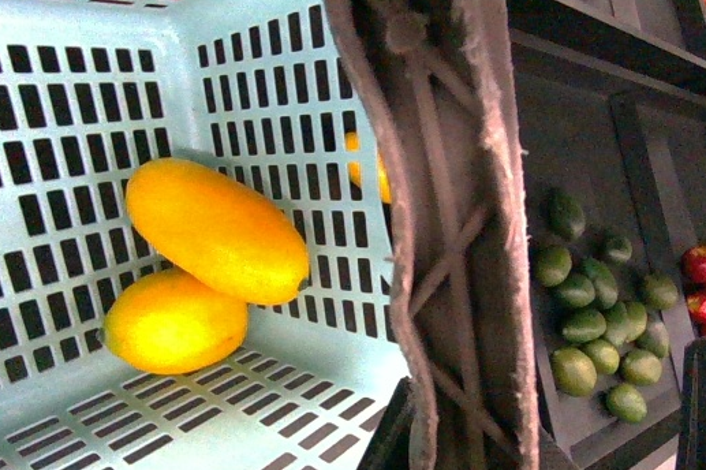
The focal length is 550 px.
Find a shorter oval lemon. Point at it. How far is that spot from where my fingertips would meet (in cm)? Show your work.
Where the fingertips would meet: pixel (450, 375), depth ≈ 10.2 cm
Shorter oval lemon: pixel (174, 321), depth ≈ 28.6 cm
Ahead = object depth − fingertip depth = 28.6 − 10.2 = 18.4 cm
Right of the fingertips ≈ -12.7 cm
Down from the fingertips ≈ 0.6 cm
Distance = √(ahead² + right² + down²) = √(18.4² + (-12.7)² + 0.6²) = 22.4 cm
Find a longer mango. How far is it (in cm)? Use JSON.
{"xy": [220, 231], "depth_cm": 28.0}
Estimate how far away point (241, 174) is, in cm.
32.4
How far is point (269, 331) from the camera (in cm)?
34.9
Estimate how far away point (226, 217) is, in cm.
28.3
